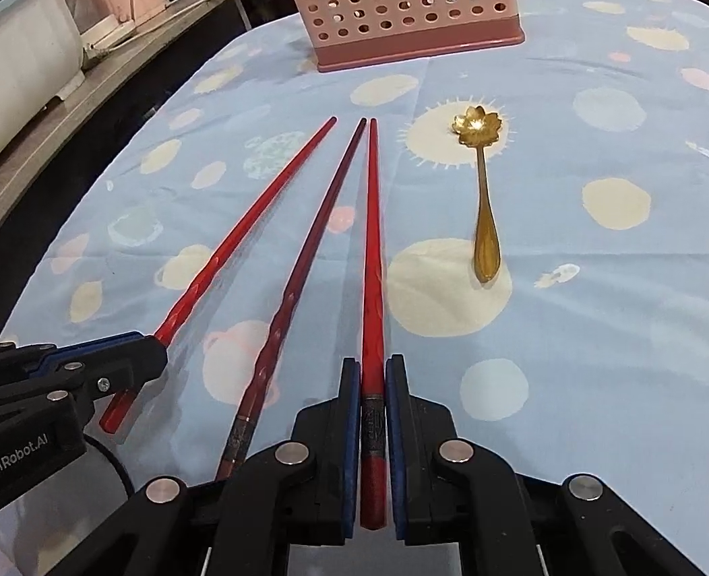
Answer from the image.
**Camera-to-spot at x=84, y=347 range, in centimetres? Number only.**
14

**For the spot at x=164, y=346 and the spot at x=420, y=470, how much farther from the camera is the first, in centimetres? Number only.**
9

**Checking: how far is the spot at x=342, y=301 from my camera right now, in centimetres? Number only.**
18

**What distance is the spot at x=416, y=432 from the camera at, in centimetres? Number only.**
8

**checking depth order, the spot at x=478, y=190 or the spot at x=309, y=162 nearer the camera?**
spot at x=478, y=190

